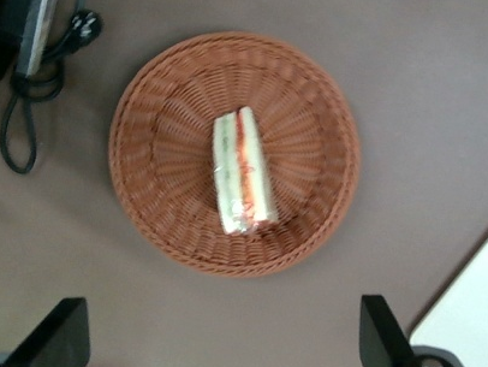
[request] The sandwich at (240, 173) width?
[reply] It's about 5.8 cm across.
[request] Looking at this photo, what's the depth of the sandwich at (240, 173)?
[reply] It's 50.7 cm away.
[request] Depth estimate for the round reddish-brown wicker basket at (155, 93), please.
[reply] About 55.5 cm.
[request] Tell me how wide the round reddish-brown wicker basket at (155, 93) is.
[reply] I'd put it at 29.1 cm.
